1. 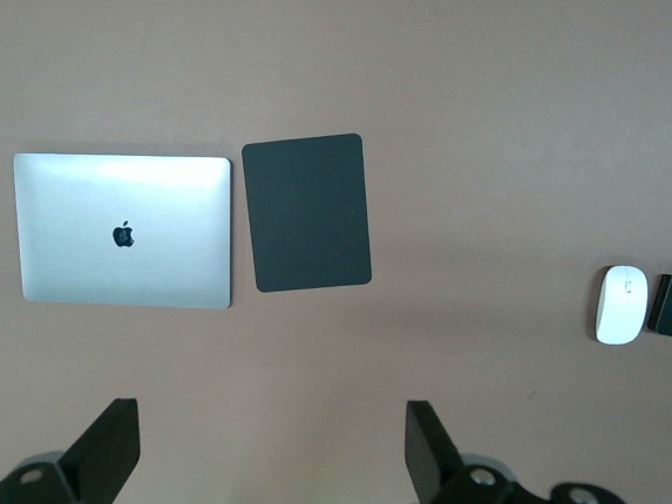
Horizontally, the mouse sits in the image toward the right.
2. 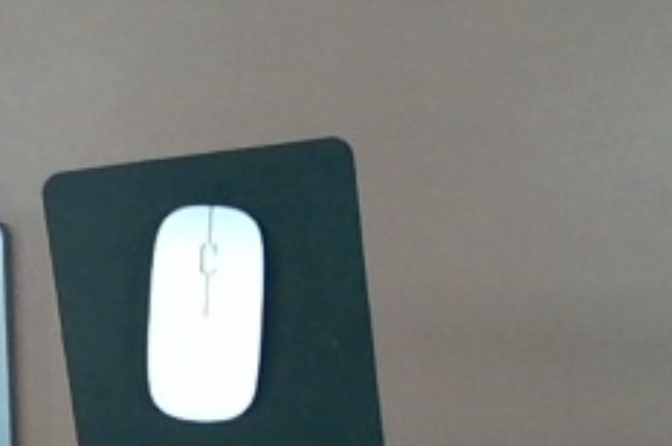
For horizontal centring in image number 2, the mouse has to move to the right.
